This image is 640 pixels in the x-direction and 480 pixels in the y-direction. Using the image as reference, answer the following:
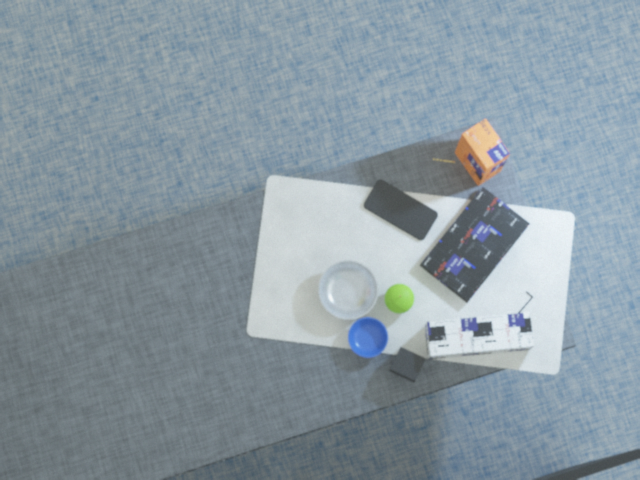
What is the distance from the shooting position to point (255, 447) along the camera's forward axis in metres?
3.478

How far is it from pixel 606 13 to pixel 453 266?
110.4 centimetres

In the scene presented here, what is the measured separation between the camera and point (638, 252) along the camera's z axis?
4.175 m

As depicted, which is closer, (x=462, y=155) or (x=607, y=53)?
(x=462, y=155)

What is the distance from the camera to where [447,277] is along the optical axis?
3.520 m

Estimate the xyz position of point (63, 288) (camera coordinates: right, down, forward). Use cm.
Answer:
(-55.3, 10.5, 353.6)

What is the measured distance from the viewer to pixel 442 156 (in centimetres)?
359.4

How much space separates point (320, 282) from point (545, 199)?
92.3cm

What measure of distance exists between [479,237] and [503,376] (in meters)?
0.687

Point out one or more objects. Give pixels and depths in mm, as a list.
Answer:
- box (479, 335): 3451 mm
- block (407, 364): 3466 mm

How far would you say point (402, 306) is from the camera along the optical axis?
347.8cm

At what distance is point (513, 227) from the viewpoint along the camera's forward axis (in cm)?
354.1

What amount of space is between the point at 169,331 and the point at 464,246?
661mm

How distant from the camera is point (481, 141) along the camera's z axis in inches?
134.82

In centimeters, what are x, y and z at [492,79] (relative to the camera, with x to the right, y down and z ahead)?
(44.8, -41.7, 425.4)

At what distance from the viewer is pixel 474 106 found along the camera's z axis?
13.914ft

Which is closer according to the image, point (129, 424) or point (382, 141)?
point (129, 424)

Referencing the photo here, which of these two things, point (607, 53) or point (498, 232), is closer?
point (498, 232)
